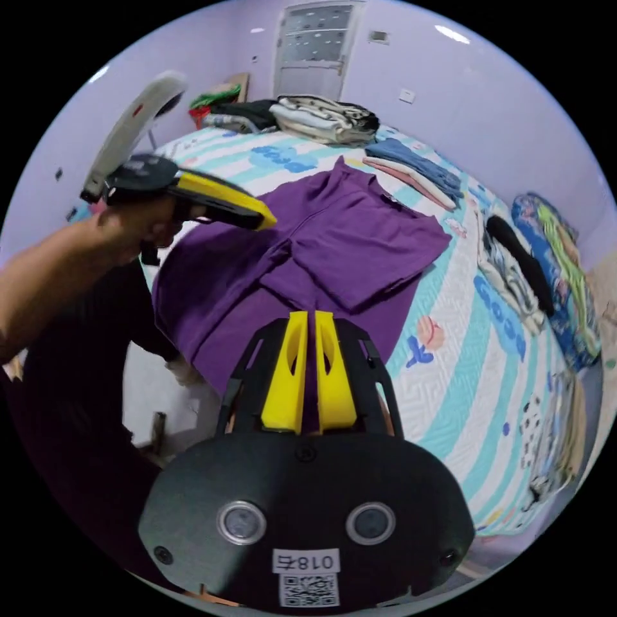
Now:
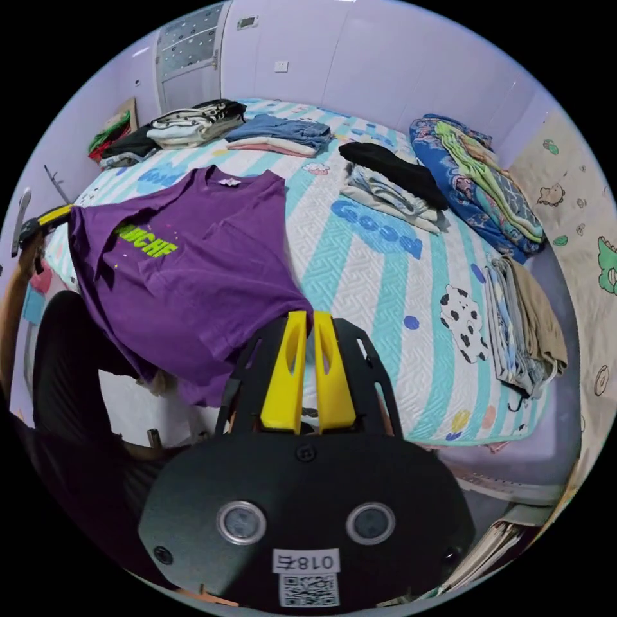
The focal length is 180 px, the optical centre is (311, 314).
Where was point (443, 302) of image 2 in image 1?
[525, 409]
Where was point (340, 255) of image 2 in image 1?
[482, 347]
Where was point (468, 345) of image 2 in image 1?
[526, 453]
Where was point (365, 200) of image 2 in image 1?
[496, 284]
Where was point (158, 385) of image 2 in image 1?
[188, 376]
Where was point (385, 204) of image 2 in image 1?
[511, 294]
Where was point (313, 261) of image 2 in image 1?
[464, 347]
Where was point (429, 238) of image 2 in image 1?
[530, 340]
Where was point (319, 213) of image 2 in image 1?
[466, 286]
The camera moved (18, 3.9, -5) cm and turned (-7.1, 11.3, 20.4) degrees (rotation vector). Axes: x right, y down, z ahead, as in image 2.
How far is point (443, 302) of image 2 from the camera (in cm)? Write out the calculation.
In image 1: (525, 409)
Lens distortion: too large to triangulate
Estimated depth ≈ 33.8 cm
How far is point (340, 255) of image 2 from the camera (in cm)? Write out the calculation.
In image 1: (482, 347)
Lens distortion: too large to triangulate
Estimated depth ≈ 31.7 cm
